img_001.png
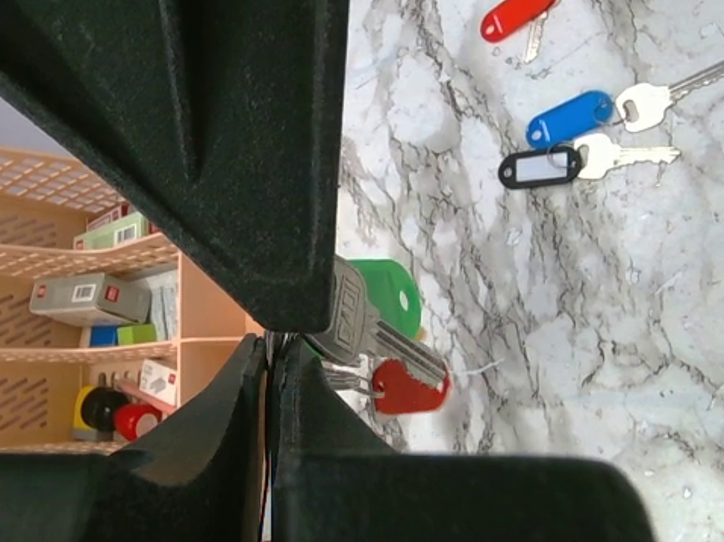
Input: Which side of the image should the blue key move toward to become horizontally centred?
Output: left
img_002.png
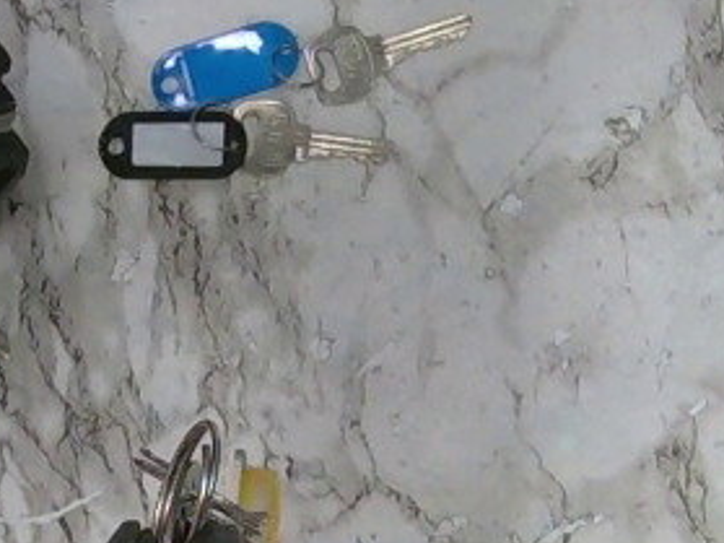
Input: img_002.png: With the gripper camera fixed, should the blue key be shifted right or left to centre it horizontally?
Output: right
